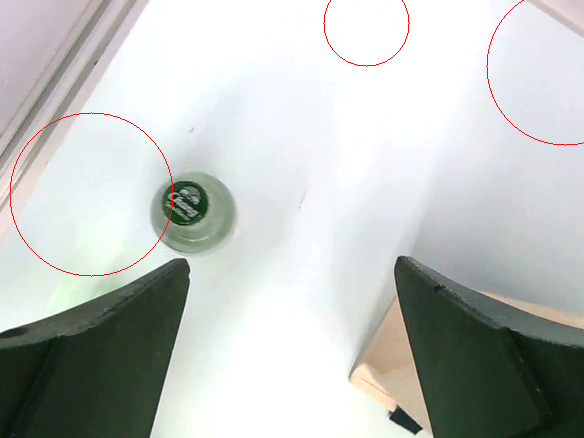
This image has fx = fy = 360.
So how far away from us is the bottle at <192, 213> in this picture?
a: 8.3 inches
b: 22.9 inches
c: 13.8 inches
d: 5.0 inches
a
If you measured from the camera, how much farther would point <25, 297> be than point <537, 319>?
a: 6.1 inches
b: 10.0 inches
b
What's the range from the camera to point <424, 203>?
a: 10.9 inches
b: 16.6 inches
b
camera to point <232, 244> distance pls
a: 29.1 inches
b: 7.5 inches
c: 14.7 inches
c
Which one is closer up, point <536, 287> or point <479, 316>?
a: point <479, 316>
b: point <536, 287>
a
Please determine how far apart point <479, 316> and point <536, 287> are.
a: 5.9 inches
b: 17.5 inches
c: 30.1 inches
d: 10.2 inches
b
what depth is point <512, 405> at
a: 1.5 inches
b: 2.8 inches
b
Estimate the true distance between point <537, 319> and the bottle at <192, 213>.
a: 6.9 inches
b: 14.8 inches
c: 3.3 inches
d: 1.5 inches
a
